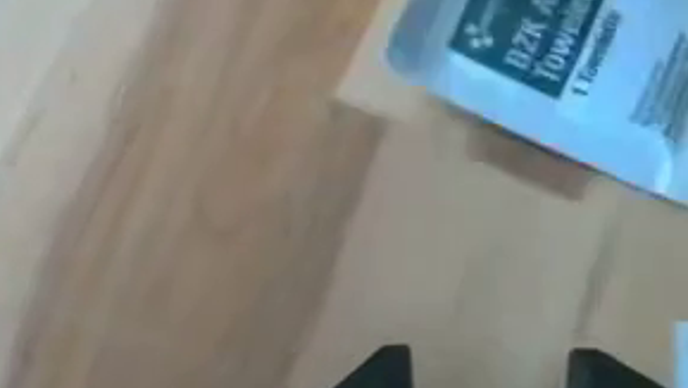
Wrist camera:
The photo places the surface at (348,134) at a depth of 12.5 cm.
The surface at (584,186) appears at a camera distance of 12.0 cm.
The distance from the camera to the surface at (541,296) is 11.6 cm.
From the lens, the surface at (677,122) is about 12.1 cm away.
